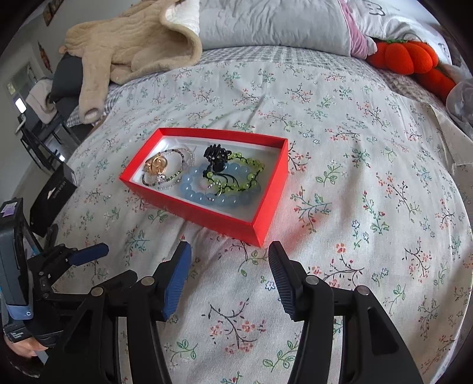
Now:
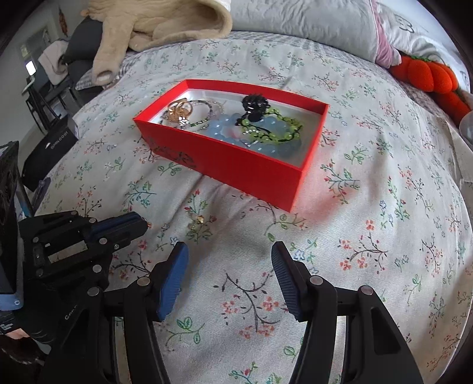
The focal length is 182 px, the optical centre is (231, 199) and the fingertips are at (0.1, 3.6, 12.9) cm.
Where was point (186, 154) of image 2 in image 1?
[167, 206]
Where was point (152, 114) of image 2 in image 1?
[134, 172]
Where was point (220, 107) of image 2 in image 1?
[191, 155]
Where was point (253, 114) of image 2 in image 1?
[216, 164]
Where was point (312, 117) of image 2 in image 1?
[273, 154]
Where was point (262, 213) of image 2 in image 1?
[235, 253]
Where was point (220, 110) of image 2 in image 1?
[191, 158]
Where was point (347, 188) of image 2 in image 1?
[317, 215]
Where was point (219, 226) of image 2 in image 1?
[202, 267]
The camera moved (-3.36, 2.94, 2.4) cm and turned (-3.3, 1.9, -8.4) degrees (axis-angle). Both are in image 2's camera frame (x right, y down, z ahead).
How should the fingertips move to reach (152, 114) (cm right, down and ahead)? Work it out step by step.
Match in image 1: (134, 172)
Lens distortion: too large to triangulate
Depth by eye ≈ 18.2 cm
Right of the camera ≈ -9.1 cm
Down from the camera ≈ -9.9 cm
Offset = (right, down, depth) - fingertips = (-9.1, -9.9, 18.2) - (0.1, 3.6, 12.9) = (-9.2, -13.5, 5.3) cm
Would closing now pinch that exact spot? no
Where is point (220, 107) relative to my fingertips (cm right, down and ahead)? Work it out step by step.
Match in image 1: (191, 155)
Lens distortion: too large to triangulate
Depth by eye ≈ 18.1 cm
Right of the camera ≈ -1.2 cm
Down from the camera ≈ -10.0 cm
Offset = (right, down, depth) - fingertips = (-1.2, -10.0, 18.1) - (0.1, 3.6, 12.9) = (-1.3, -13.6, 5.2) cm
Would closing now pinch that exact spot? no
